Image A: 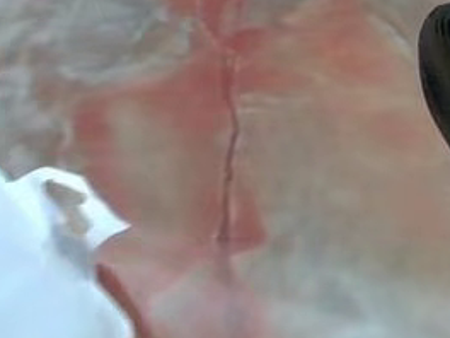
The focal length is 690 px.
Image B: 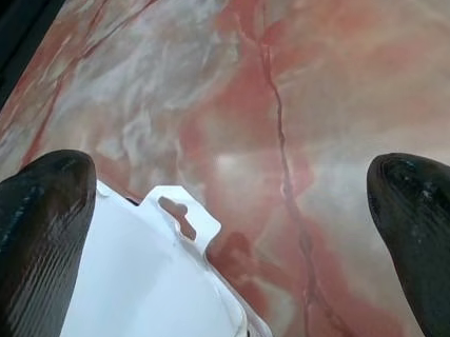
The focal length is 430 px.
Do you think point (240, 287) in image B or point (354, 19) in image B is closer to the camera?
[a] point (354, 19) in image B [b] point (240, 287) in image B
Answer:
b
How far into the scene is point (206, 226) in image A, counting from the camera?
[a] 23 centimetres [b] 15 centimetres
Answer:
a
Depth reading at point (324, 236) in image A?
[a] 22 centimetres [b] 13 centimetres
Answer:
a
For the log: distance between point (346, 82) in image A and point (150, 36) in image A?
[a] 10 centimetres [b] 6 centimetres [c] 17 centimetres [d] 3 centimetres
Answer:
a
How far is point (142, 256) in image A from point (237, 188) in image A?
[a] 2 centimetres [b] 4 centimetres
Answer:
b
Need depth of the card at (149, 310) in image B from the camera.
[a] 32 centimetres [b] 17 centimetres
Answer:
b
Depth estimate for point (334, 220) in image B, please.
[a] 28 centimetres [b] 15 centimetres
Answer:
b
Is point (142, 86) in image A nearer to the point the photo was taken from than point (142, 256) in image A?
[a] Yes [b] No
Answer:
b
